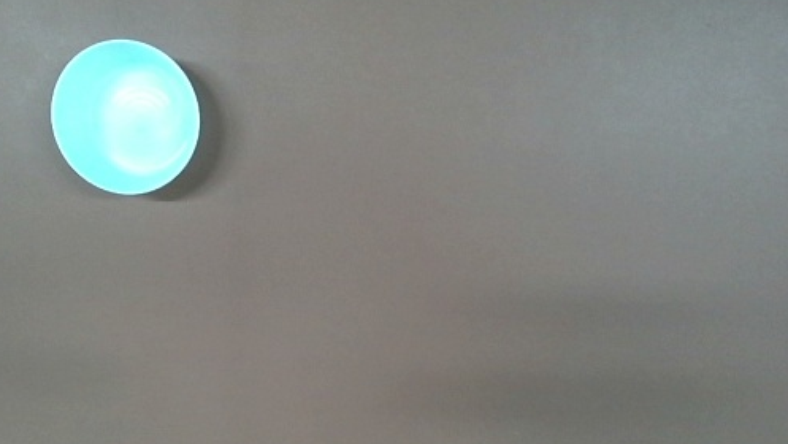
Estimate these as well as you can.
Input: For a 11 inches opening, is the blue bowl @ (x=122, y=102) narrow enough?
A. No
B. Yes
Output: B.
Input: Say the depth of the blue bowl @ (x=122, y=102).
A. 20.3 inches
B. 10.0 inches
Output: A.
